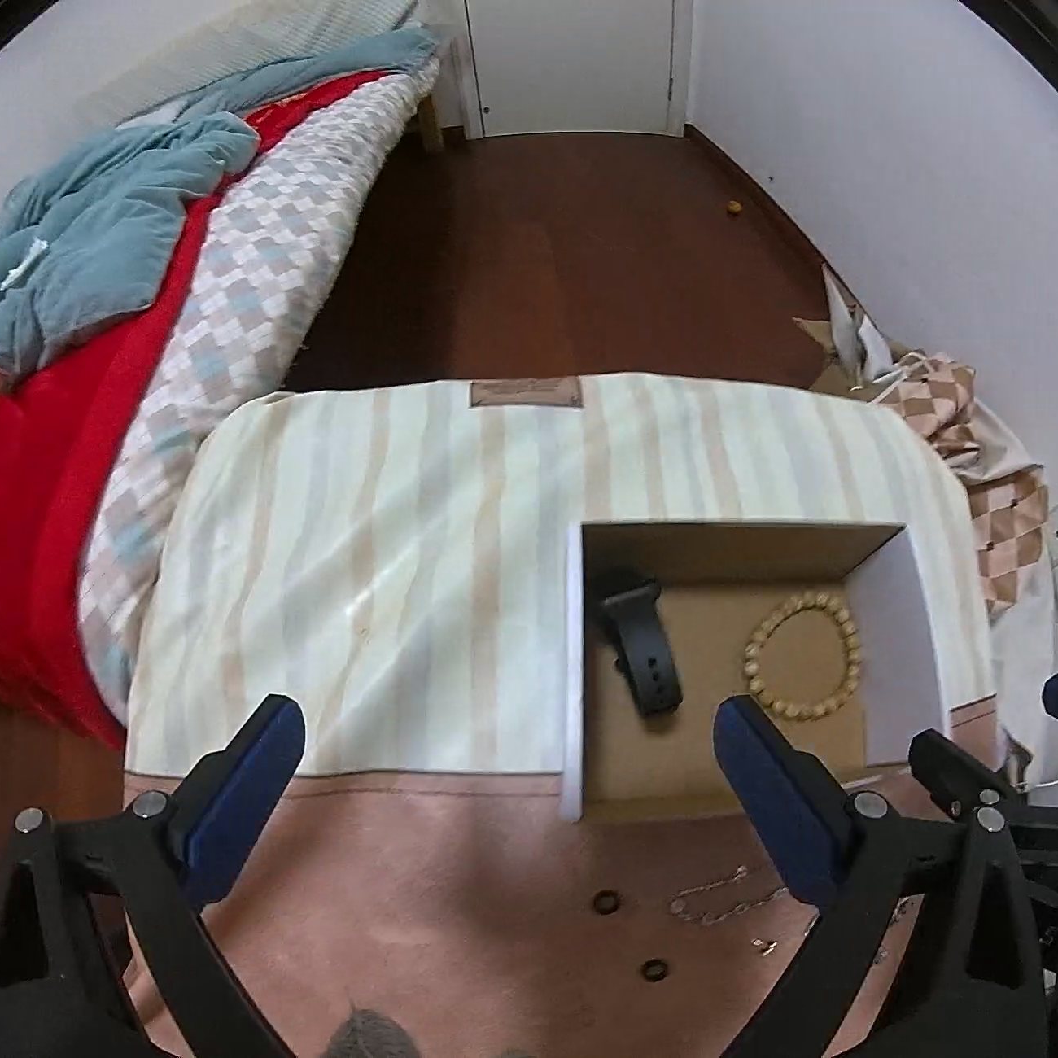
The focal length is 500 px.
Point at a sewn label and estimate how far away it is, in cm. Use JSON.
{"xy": [523, 394], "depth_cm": 32.2}
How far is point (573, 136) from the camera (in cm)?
151.6
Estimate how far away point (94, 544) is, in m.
0.267
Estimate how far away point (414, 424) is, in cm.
32.2
